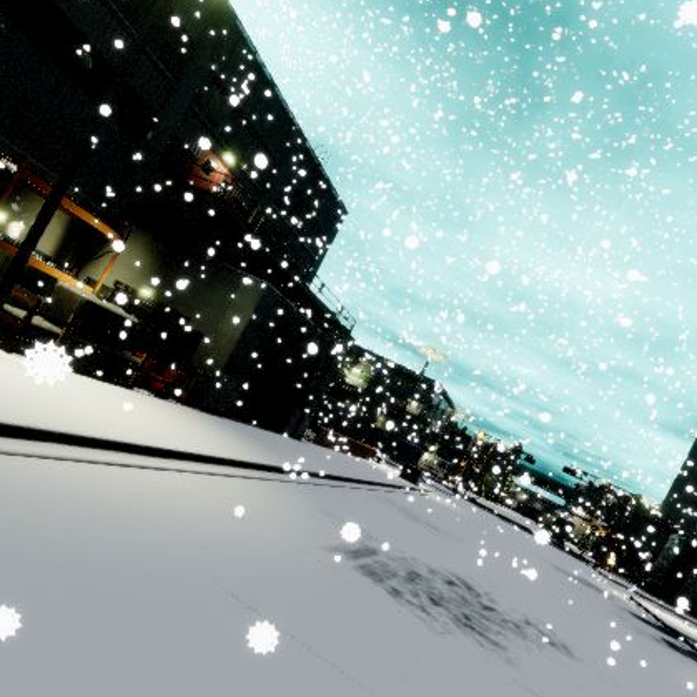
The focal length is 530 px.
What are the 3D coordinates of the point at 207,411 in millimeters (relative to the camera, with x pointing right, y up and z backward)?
(-4846, -2244, -18232)

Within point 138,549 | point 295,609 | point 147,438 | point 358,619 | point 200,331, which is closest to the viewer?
point 138,549

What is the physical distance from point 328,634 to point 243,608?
106 centimetres

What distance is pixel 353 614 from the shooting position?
6.71 meters

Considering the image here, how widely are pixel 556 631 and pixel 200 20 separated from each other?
2473cm

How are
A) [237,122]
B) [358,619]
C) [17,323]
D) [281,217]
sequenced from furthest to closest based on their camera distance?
[281,217] → [237,122] → [17,323] → [358,619]

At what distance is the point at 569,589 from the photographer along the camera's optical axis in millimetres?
22632

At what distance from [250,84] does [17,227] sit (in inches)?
501

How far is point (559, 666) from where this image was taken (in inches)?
362

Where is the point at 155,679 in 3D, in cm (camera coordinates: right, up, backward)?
(-136, -233, -359)

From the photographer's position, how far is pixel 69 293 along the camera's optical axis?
12797 mm

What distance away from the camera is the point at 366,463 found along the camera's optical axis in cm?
3442

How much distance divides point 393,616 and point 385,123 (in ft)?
30.7

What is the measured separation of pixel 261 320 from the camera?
62.5 feet

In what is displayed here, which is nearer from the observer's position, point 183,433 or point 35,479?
point 35,479

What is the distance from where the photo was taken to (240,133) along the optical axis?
26.8m

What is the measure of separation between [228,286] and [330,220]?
19154 millimetres

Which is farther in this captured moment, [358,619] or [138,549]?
[358,619]

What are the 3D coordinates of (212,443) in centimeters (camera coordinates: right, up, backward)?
(-328, -233, -1271)

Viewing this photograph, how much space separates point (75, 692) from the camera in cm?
312

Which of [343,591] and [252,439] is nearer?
[343,591]

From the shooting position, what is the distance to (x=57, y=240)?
20.4 meters

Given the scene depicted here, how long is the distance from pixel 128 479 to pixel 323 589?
3.26 metres
